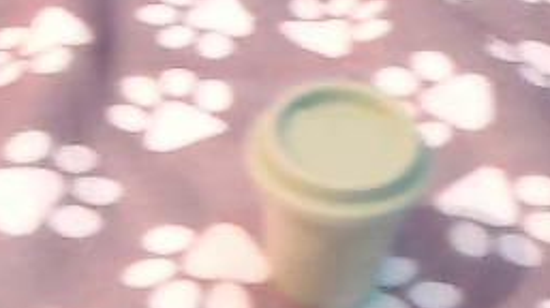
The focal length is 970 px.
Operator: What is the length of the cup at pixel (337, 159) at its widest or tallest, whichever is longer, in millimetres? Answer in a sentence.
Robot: Along its longest axis, the cup at pixel (337, 159) measures 47 millimetres.
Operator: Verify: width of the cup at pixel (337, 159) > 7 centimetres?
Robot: No
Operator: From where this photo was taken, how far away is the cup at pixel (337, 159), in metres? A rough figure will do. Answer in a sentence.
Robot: The cup at pixel (337, 159) is at a depth of 0.19 metres.
